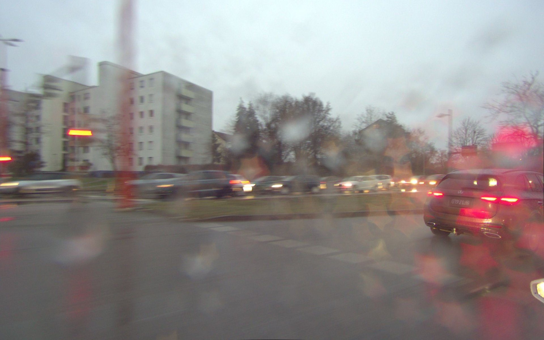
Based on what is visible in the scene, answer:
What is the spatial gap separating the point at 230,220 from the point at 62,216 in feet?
17.4

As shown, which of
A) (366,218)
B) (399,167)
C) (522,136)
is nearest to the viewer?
(366,218)

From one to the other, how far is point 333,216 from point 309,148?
127ft

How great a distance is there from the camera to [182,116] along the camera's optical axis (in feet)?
176

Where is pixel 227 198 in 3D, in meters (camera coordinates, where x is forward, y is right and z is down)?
(13.04, -2.20, 1.17)

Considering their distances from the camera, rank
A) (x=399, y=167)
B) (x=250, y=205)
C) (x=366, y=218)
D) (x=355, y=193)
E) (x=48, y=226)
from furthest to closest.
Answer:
(x=399, y=167), (x=355, y=193), (x=250, y=205), (x=366, y=218), (x=48, y=226)

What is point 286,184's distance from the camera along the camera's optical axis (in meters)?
20.3

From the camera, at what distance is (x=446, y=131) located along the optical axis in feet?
17.7

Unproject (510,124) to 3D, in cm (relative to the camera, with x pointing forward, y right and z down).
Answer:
(2648, 2248, -434)

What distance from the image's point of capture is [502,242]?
4.80m

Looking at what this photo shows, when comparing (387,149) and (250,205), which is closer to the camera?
(250,205)

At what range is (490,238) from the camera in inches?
186

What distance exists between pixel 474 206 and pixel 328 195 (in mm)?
10733

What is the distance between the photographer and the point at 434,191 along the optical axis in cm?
551

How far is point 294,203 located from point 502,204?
7882 mm

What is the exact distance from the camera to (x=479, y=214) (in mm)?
4863

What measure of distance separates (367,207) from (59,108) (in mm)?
73911

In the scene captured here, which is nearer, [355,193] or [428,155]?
[428,155]

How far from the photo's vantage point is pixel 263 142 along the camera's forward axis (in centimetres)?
4291

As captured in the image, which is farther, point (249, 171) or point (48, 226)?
point (249, 171)

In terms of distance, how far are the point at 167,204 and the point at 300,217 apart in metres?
5.07

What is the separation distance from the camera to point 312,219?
8.82m

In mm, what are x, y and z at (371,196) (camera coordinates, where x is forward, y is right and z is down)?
(16065, 5575, 1362)
